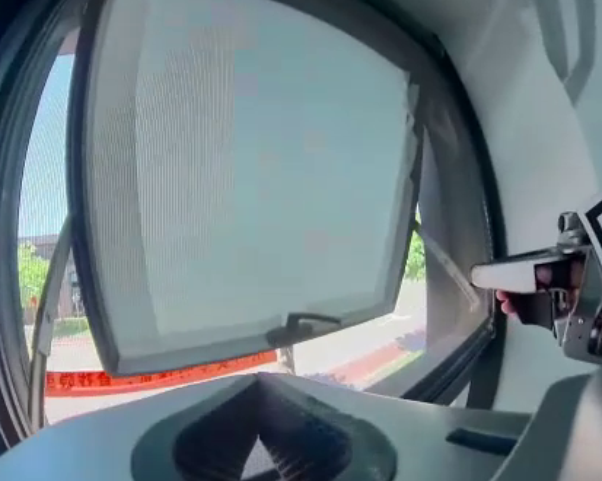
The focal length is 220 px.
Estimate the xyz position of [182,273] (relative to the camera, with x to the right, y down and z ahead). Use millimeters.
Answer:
(-213, 58, 358)

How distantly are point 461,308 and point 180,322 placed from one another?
2.370 feet

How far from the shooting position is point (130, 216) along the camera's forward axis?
29.1cm

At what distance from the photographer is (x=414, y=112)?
1.968 ft

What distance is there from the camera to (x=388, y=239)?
0.666m

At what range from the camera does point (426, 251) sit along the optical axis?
2.179 feet

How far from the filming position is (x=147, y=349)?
0.336m

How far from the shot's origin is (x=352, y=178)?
0.538 metres

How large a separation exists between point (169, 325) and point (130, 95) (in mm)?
421

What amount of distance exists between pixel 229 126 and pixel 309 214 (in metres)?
0.245

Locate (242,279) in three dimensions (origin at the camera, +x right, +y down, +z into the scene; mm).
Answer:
(-117, 78, 428)

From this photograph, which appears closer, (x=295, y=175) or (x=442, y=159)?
(x=295, y=175)

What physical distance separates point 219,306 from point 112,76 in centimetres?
46.3

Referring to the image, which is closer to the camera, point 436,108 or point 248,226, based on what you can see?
point 248,226

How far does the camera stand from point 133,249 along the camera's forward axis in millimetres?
302

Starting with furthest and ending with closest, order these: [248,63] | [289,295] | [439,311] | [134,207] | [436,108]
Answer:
[439,311] → [436,108] → [289,295] → [248,63] → [134,207]

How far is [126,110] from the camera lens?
10.05 inches

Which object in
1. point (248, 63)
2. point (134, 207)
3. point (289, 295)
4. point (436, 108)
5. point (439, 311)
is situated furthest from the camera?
point (439, 311)

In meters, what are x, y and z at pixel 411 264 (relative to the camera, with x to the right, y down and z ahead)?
(0.361, 0.073, 0.696)

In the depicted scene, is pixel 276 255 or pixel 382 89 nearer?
pixel 276 255

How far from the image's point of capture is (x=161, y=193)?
0.315m

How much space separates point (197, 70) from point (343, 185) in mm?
386

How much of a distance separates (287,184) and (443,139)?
48.9 cm
